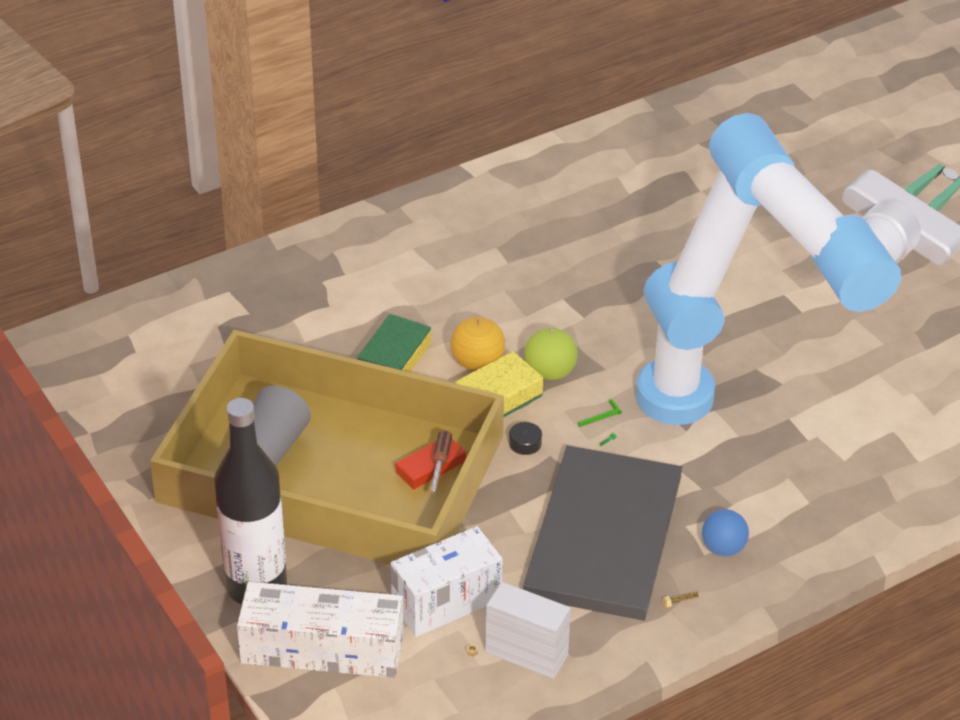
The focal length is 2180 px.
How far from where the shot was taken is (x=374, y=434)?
9.405ft

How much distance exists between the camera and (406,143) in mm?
4490

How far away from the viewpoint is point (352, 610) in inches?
100.63

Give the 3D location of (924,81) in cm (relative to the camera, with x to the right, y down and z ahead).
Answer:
(70.6, -44.3, 346.5)

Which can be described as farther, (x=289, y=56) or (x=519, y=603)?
(x=289, y=56)

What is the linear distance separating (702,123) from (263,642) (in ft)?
4.046

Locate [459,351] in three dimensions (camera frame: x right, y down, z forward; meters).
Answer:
(-0.028, -0.011, 2.926)

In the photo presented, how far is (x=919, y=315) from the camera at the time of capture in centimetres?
305.4

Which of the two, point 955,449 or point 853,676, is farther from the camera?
point 853,676

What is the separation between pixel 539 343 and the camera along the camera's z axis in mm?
2912

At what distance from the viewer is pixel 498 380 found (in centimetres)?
289.6

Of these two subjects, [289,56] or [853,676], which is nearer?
[853,676]

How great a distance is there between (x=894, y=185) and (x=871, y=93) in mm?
765

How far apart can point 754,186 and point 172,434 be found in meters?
0.793

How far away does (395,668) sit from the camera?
2.561m

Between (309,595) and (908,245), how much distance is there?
83.0cm

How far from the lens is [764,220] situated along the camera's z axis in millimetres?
3205

